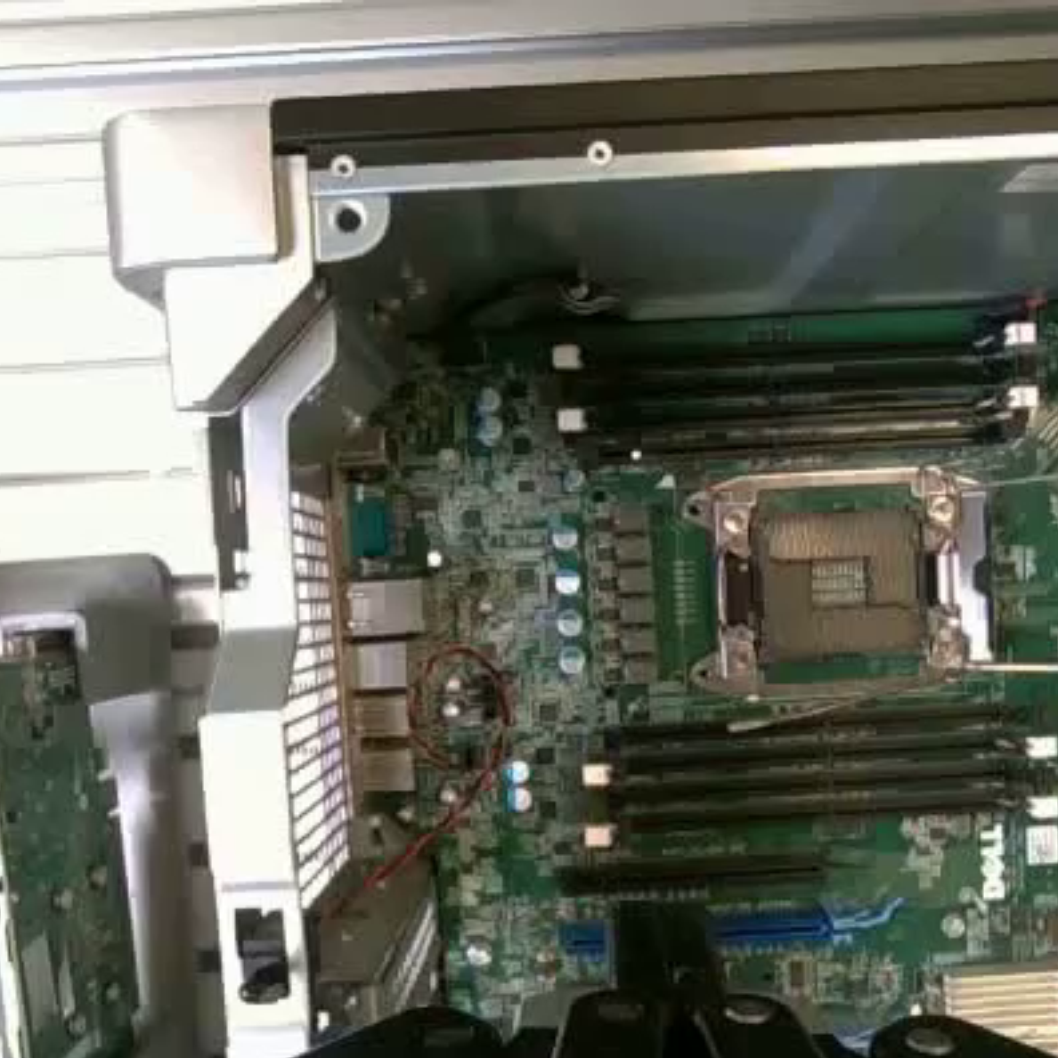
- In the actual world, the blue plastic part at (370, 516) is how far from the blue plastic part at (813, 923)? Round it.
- The direct distance between the blue plastic part at (370, 516) and the blue plastic part at (813, 923) works out to 20 cm.
